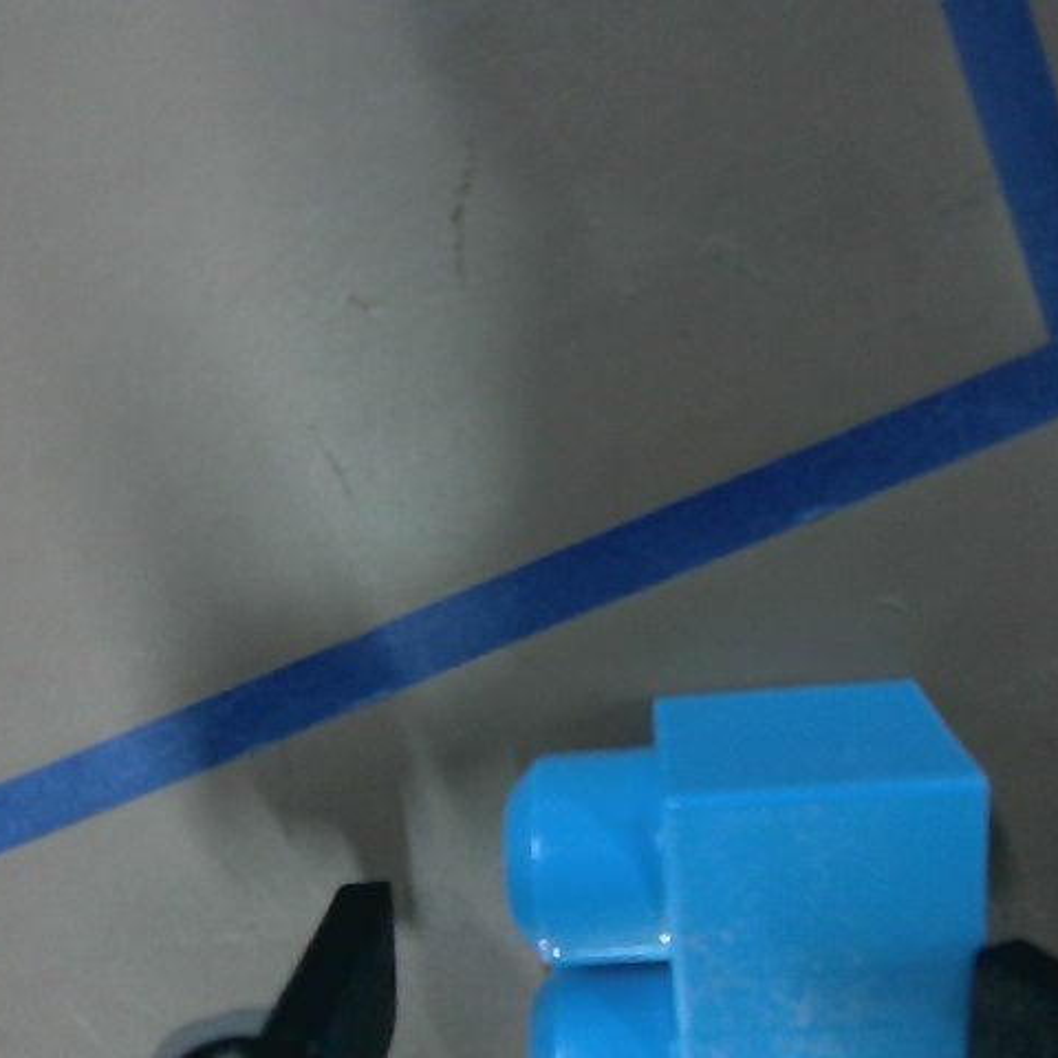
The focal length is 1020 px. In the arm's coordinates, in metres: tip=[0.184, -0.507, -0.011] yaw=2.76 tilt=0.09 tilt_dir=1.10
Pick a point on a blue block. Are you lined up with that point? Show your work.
Blue block: at (770, 876)
Going straight down, the gripper lands at: (691, 899)
Error right in the picture ≈ 0.008 m
Error up in the picture ≈ 0.024 m
Picture right, in the arm's axes = (cos(yaw), sin(yaw)) = (cos(2.76), sin(2.76)) = (-0.928, 0.372)
Picture up, in the arm's axes = (-sin(yaw), cos(yaw)) = (-0.372, -0.928)
Move = error right × picture right + error up × picture up = 0.008 × (-0.928, 0.372) + 0.024 × (-0.372, -0.928) = (-0.016, -0.019) m
New position = tip + move = (0.184, -0.507) + (-0.016, -0.019) = (0.168, -0.526) m
Length of the move = √((-0.016)² + (-0.019)²) = 0.025 m
Lined up (within 0.02 m)? 0.025 ≥ 0.02, so no
